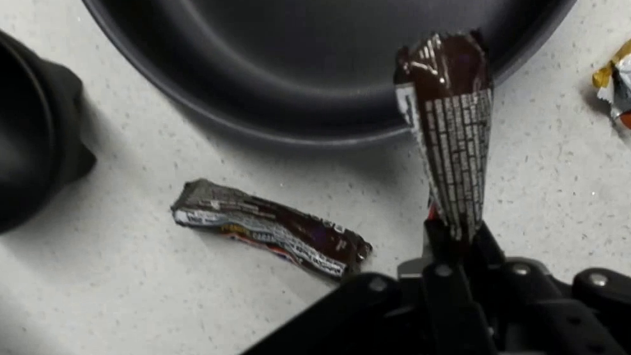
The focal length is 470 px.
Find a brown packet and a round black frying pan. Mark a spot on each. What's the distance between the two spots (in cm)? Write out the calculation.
Brown packet: at (314, 243), depth: about 28.8 cm
Round black frying pan: at (266, 48), depth: about 28.5 cm
Gap in the image plane: about 12.3 cm
Depth gap = 28.8 - 28.5 = 0.3 cm
Straight-line distance = sqrt(gap in the image plane^2 + depth gap^2) = sqrt(12.3^2 + 0.3^2) = 12.3 cm
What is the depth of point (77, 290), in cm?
33.9
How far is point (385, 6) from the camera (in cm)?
27.6
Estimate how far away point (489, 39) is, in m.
0.268
